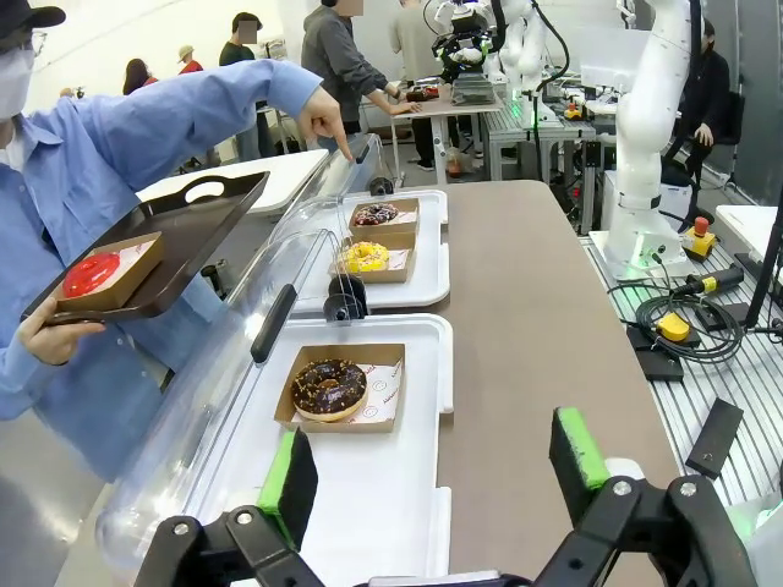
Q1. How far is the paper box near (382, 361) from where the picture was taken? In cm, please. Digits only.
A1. 57.2

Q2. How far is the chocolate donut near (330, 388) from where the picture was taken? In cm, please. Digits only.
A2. 52.2

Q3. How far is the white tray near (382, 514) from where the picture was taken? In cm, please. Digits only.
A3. 39.8

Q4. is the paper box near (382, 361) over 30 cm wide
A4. No

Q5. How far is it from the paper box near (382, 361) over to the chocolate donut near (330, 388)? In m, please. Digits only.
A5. 0.083

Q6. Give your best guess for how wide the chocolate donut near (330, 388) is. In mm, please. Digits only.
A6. 89

